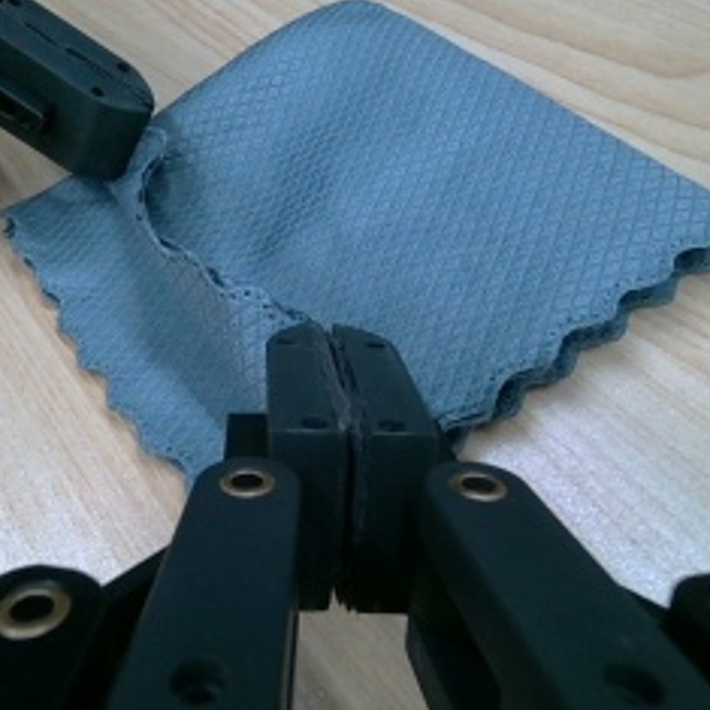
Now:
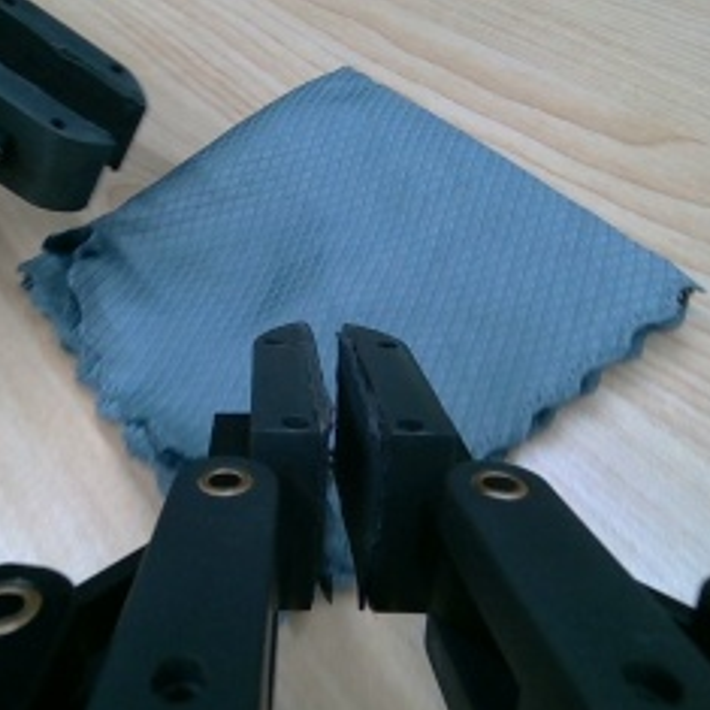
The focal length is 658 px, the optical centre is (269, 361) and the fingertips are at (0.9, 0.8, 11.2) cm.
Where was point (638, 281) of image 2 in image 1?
[680, 205]
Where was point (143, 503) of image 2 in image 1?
[124, 456]
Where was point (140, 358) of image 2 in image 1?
[130, 303]
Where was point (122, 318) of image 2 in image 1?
[114, 262]
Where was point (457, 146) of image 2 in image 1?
[475, 72]
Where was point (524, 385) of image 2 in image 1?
[552, 307]
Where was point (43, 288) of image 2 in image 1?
[26, 234]
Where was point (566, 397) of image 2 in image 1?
[599, 322]
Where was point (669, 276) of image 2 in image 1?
out of view
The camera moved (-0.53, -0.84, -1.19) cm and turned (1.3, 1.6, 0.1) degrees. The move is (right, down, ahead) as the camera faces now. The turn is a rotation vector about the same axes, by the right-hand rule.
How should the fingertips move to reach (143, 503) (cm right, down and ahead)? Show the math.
Same point in image 1: (124, 456)
Lens distortion: small
Without the rotation = (124, 456) rotated by (-1.3, -1.6, -0.1) degrees = (104, 472)
Disparity in x = 104 − 143 = -39 px
Pixels from centre = 104 − 269 = -165 px
Depth = (focal length × move right − pixels from centre × move ahead) / disparity = (658 × (-0.53) − (-165) × (-1.19)) / (-39) = (-348.74 − 196.35) / (-39) = -545.09 / (-39) = 14.0 cm
Right of the camera = (x − centre x) × depth / focal length = (143 − 269) × 14.0 / 658 = -2.7 cm
Down from the camera = (y − centre y) × depth / focal length = (503 − 361) × 14.0 / 658 = 3.0 cm
Offset = (right, down, depth) − fingertips = (-2.7, 3.0, 14.0) − (0.9, 0.8, 11.2) = (-3.6, 2.2, 2.8) cm
Is that point where the fingertips would close? no
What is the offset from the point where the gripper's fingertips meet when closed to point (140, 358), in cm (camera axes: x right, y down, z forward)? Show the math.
Same point in image 1: (130, 303)
Lens distortion: small
Without the rotation = (130, 303) rotated by (-1.3, -1.6, -0.1) degrees = (111, 318)
Disparity in y = 318 − 358 = -40 px
Pixels from centre = 318 − 361 = -43 px
Depth = (focal length × move down − pixels from centre × move ahead) / disparity = (658 × (-0.84) − (-43) × (-1.19)) / (-40) = (-552.72 − 51.17) / (-40) = -603.89 / (-40) = 15.1 cm
Right of the camera = (x − centre x) × depth / focal length = (140 − 269) × 15.1 / 658 = -3.0 cm
Down from the camera = (y − centre y) × depth / focal length = (358 − 361) × 15.1 / 658 = -0.1 cm
Offset = (right, down, depth) − fingertips = (-3.0, -0.1, 15.1) − (0.9, 0.8, 11.2) = (-3.9, -0.9, 3.9) cm
Is that point where the fingertips would close? no
